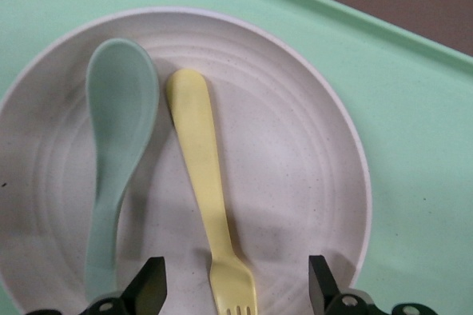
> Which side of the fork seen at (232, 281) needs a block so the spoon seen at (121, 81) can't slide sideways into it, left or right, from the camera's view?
left
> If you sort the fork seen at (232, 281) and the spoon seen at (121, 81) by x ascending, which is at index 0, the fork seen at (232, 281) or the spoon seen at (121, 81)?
the spoon
